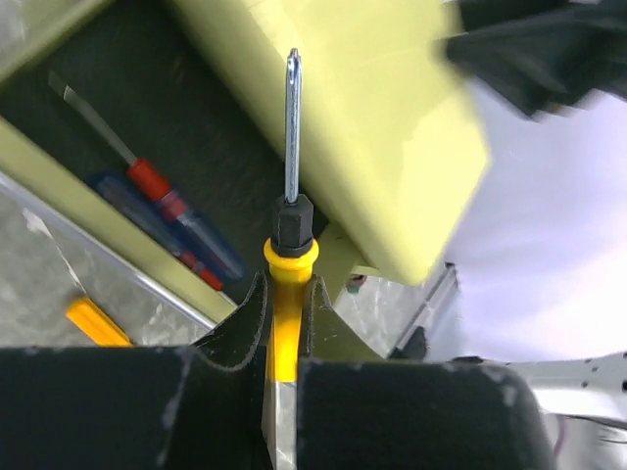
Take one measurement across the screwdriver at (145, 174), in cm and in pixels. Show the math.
Physical size ≈ 1.5 cm
Edges: (135, 184), (154, 167)
Size in pixels = √((154 - 135)² + (184 - 167)²) = 25 px
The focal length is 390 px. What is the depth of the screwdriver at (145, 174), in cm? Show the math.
Distance = focal length × physical size / size in pixels = 390 × 1.5 / 25 = 23.4 cm
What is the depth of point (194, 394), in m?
0.036
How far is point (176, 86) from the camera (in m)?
0.236
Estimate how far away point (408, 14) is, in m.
0.218
